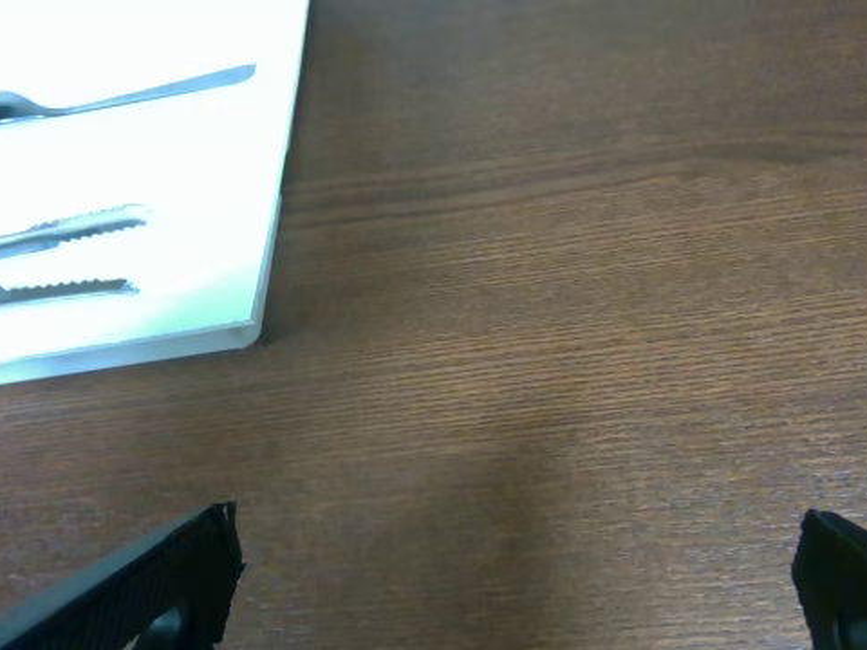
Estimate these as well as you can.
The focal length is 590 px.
The metal spoon @ <0, 107>: offset from the fingertips, in the hand frame (centimetres)?
31.3 cm left, 4.4 cm up and 30.2 cm forward.
